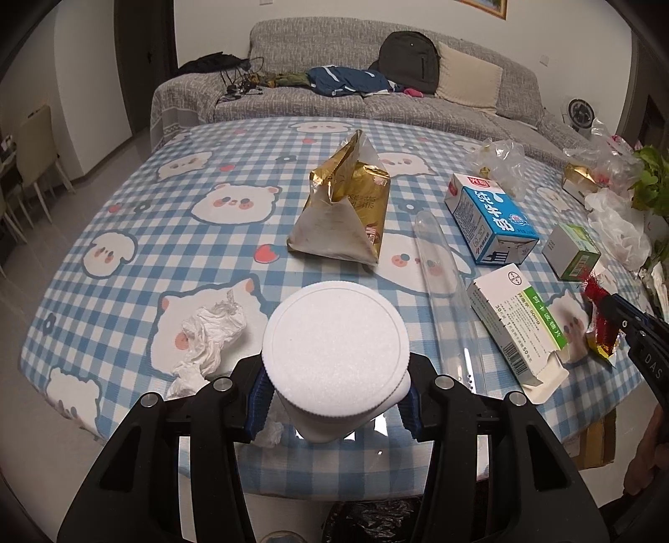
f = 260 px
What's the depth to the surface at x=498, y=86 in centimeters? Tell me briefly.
About 98.8 cm from the camera.
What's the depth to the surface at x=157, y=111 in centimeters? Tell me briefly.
About 73.8 cm from the camera.
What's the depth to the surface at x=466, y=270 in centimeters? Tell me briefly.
About 22.0 cm from the camera.
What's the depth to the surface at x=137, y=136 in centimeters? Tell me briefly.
About 196.8 cm from the camera.
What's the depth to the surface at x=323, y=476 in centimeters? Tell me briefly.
About 11.4 cm from the camera.
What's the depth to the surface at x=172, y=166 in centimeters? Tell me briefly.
About 34.3 cm from the camera.
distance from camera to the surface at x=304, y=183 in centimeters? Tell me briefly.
Looks like 29.7 cm.
